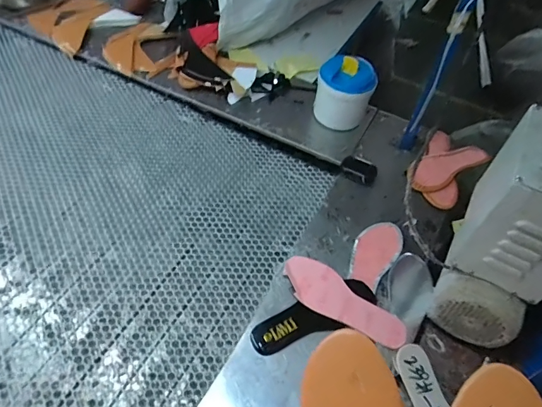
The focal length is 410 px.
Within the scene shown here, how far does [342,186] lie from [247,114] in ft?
1.016

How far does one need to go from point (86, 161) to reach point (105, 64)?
1.150 ft

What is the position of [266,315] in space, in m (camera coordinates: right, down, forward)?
(-0.008, 0.199, 0.740)

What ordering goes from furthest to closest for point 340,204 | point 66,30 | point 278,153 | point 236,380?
point 66,30 → point 278,153 → point 340,204 → point 236,380

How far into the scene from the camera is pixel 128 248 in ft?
2.684

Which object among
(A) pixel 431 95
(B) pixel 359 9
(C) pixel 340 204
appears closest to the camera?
(A) pixel 431 95

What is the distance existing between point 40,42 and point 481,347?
1.370m

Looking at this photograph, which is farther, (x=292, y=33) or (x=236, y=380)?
(x=292, y=33)

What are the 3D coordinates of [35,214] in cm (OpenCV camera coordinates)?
(-47.9, 2.2, 84.4)

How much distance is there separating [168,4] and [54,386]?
1098mm

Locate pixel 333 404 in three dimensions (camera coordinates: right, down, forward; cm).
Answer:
(5.4, 17.4, 36.1)

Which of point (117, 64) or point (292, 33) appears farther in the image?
point (292, 33)

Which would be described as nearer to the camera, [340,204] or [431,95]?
[431,95]

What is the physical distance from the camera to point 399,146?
105.0 centimetres

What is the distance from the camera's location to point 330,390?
14.37 inches

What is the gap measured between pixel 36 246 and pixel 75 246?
0.236ft

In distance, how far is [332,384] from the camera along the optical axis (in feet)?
1.201

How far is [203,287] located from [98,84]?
0.678 m

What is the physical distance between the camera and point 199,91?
1082 mm

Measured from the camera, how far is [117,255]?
2.642 ft

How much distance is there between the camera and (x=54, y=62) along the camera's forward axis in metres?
1.168

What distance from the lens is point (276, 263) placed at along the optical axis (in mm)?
825

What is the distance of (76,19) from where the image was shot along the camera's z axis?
123.9 cm
